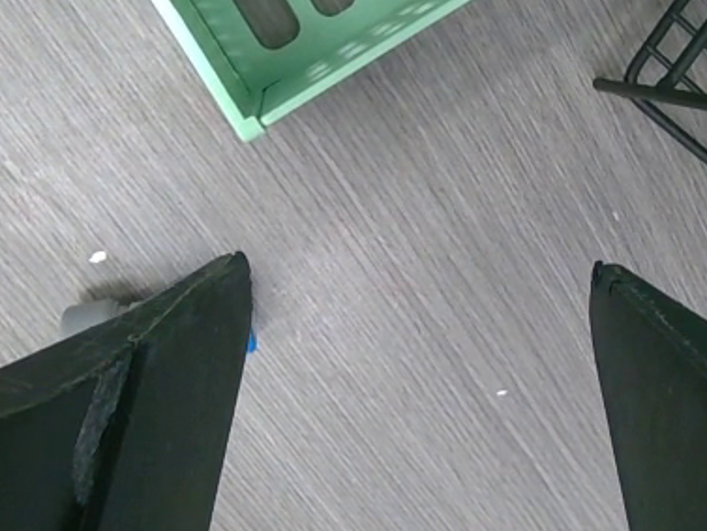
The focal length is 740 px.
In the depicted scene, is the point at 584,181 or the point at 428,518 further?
the point at 428,518

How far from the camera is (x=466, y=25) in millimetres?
269

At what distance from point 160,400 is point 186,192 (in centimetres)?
18.4

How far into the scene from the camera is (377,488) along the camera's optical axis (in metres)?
0.329

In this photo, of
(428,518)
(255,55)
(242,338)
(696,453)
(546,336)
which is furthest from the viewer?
(428,518)

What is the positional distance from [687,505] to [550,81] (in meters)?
0.216

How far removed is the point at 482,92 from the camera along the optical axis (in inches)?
10.96

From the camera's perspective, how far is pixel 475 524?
34.1 centimetres

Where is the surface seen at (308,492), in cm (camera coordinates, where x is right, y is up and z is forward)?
(-1.8, -9.6, 32.6)

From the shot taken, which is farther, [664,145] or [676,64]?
[664,145]

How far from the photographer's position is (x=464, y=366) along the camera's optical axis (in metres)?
0.315

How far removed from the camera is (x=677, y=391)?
9.5 cm

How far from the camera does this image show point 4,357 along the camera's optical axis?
29.3 centimetres

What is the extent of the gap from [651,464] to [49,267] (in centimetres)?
23.7

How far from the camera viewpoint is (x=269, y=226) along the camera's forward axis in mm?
287

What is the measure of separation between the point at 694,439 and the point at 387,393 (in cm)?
23.0

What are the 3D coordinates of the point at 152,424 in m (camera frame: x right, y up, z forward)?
(-0.026, -0.021, 0.103)

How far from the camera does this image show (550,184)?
0.293 metres

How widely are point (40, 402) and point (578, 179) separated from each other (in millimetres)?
252

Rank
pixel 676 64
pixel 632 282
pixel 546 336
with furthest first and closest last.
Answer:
pixel 546 336 > pixel 676 64 > pixel 632 282

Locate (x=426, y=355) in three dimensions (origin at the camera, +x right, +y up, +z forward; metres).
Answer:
(0.031, -0.037, 0.312)

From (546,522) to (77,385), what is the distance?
305mm

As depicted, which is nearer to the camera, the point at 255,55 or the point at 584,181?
the point at 255,55
